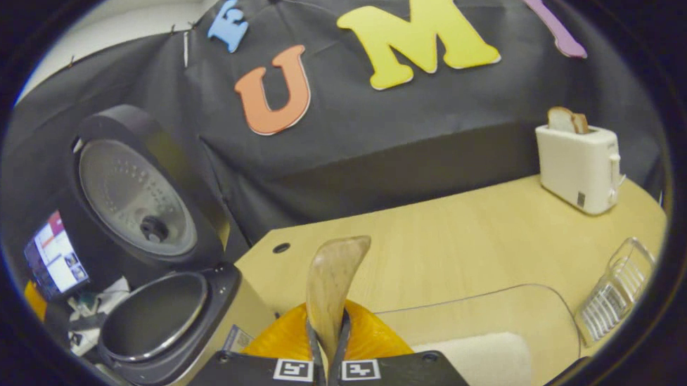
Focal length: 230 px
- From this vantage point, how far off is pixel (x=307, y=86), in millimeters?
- 655 mm
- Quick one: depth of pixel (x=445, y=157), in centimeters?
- 57.2 cm
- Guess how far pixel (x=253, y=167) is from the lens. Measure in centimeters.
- 84.6 cm
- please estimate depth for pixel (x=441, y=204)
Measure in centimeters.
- 55.4 cm
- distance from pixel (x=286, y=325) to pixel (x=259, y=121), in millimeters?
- 820 mm
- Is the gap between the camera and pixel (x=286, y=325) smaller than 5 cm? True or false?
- false
